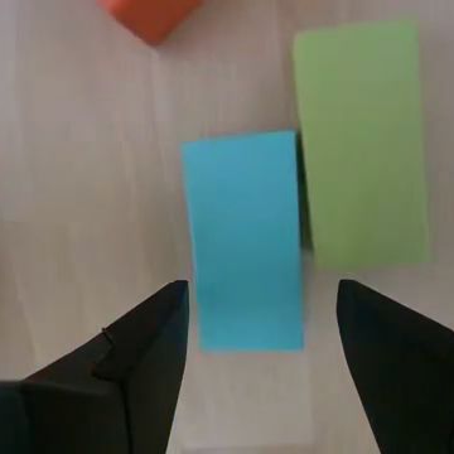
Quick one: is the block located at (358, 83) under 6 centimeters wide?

Yes.

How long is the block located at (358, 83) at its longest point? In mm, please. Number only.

61

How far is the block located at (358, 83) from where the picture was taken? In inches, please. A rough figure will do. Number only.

4

